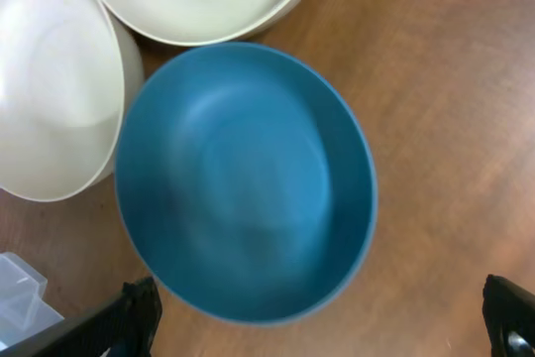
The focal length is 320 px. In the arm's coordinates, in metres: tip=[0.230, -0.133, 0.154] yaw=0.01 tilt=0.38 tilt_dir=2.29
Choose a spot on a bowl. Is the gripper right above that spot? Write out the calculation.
Bowl: pixel (245, 181)
Going straight down, the gripper lands at: (363, 200)
Gap right in the picture ≈ -0.104 m
Gap up in the picture ≈ 0.003 m
Picture right, in the arm's axes = (cos(yaw), sin(yaw)) = (cos(0.01), sin(0.01)) = (1.000, 0.010)
Picture up, in the arm's axes = (-sin(yaw), cos(yaw)) = (-0.010, 1.000)
Move = gap right * picture right + gap up * picture up = -0.104 * (1.000, 0.010) + 0.003 * (-0.010, 1.000) = (-0.104, 0.002) m
Target = tip + move = (0.230, -0.133) + (-0.104, 0.002) = (0.126, -0.131) m
Length of the move = sqrt((-0.104)^2 + 0.002^2) = 0.104 m
Lined up (within 0.02 m)? 0.104 >= 0.02, so no
